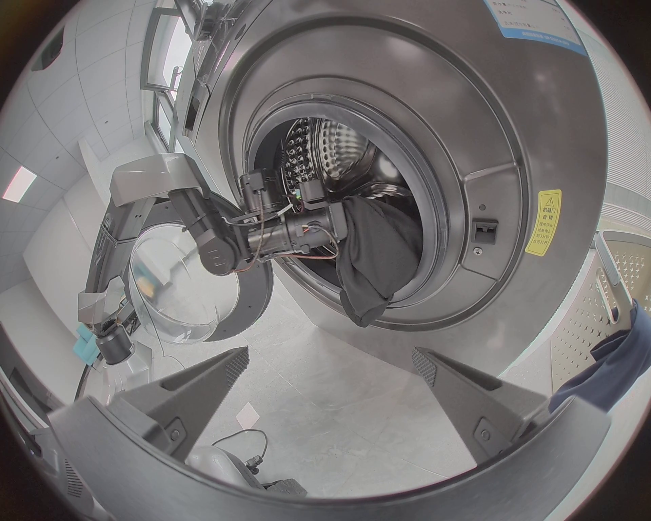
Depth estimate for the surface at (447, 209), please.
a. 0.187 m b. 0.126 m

b

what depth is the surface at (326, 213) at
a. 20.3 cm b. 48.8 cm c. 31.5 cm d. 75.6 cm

a

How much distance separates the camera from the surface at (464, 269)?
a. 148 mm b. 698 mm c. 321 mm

a

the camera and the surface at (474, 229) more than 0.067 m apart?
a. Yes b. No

a

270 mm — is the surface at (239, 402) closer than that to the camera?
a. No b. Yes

a

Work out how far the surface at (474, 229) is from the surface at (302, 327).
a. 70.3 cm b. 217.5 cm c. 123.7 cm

a

